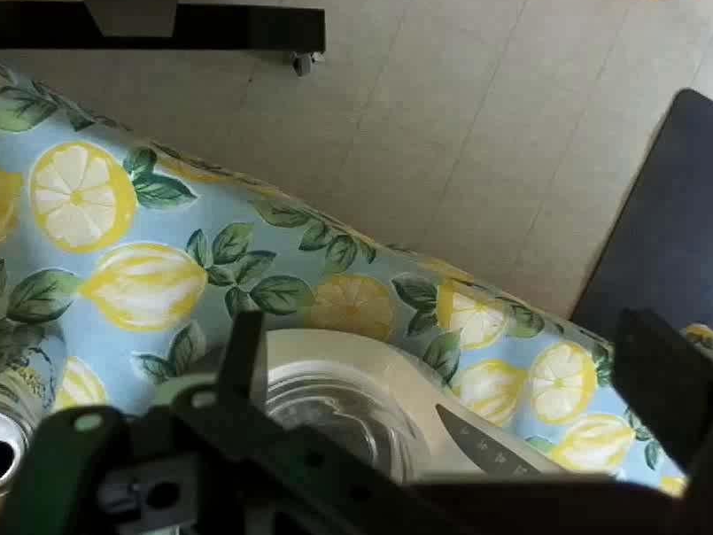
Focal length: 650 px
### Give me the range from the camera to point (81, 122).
Its depth is about 46.0 centimetres.

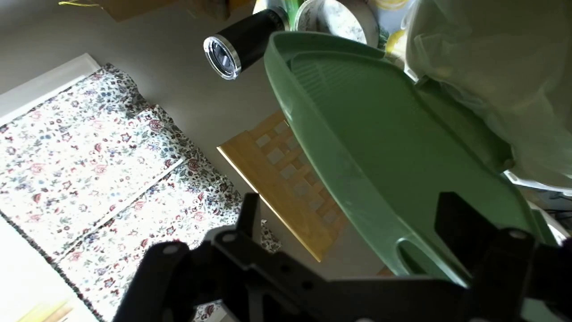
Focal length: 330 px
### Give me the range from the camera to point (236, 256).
Its depth is about 10.4 centimetres.

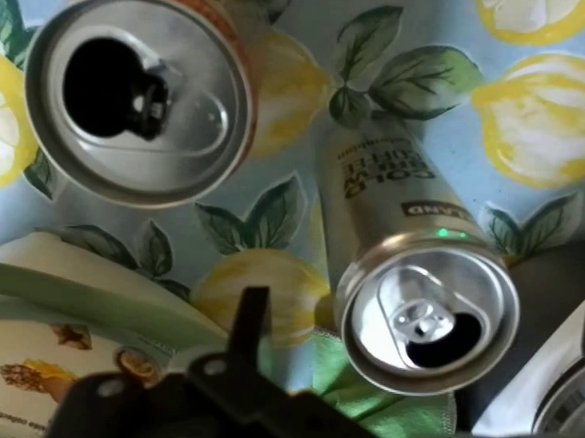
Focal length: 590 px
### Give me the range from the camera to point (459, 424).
Its depth is about 35.3 centimetres.

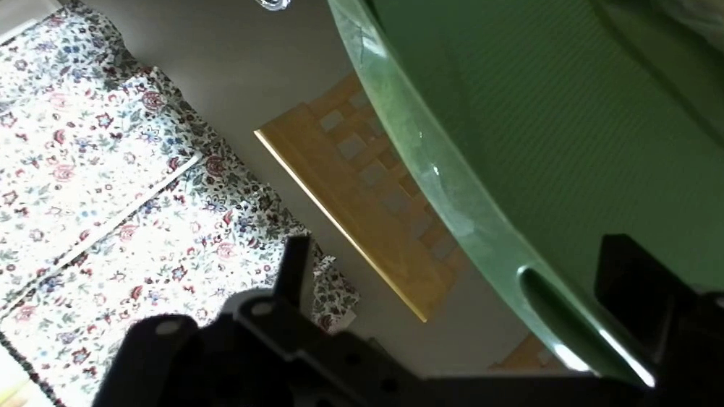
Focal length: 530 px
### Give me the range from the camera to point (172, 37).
Its depth is about 154.3 centimetres.

